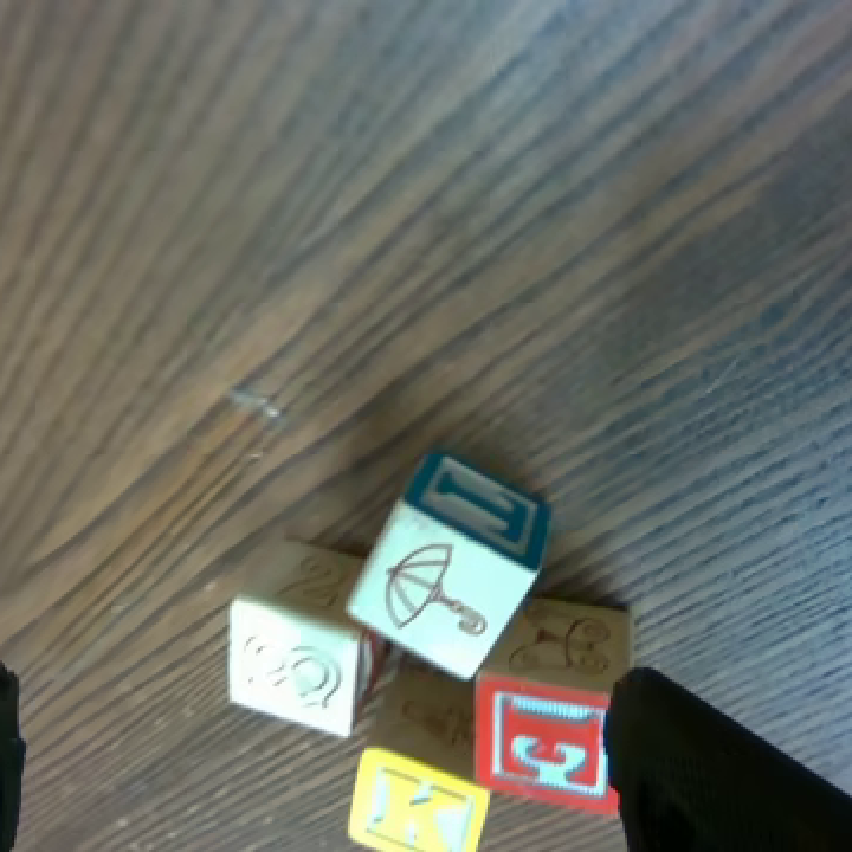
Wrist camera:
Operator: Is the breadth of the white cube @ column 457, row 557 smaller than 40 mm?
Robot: yes
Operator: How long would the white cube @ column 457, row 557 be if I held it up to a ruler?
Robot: 40 mm
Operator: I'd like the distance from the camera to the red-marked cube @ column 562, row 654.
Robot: 158 mm
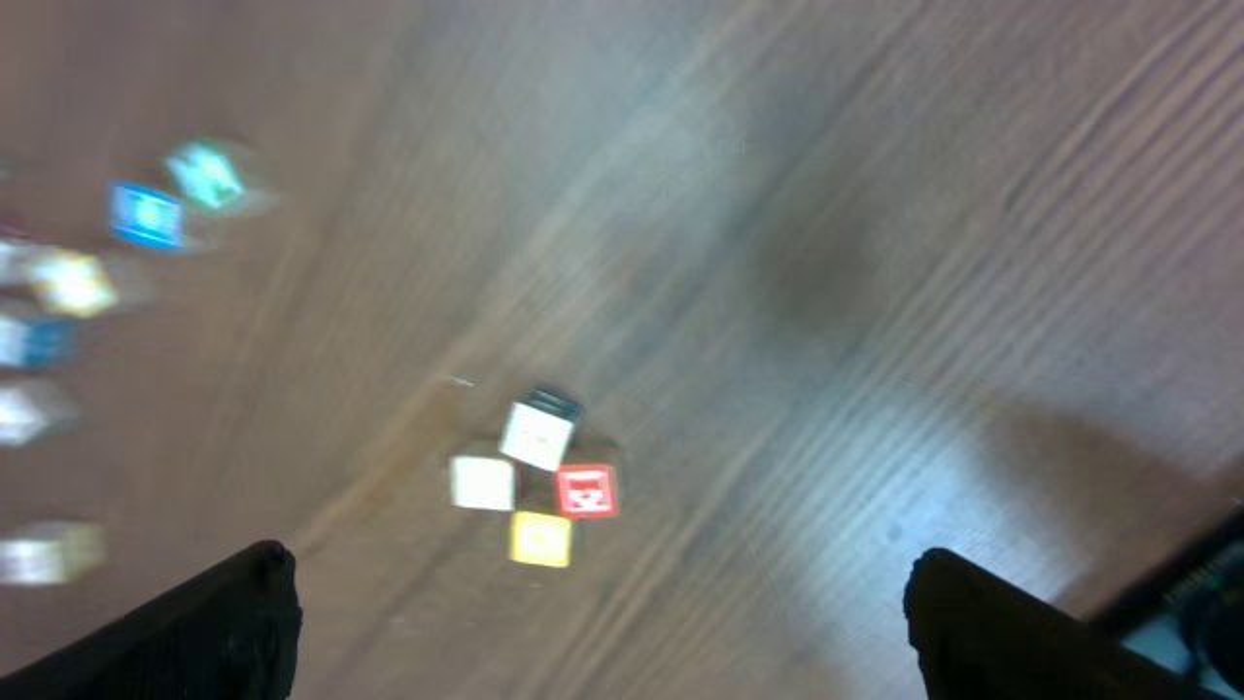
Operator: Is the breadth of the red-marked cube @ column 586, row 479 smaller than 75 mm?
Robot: yes
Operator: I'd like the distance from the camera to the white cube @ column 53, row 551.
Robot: 416 mm
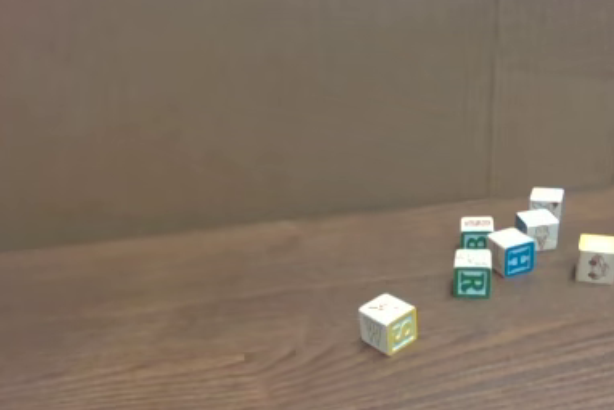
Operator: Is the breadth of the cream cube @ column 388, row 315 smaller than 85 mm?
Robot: yes
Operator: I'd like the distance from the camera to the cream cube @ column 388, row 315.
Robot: 378 mm
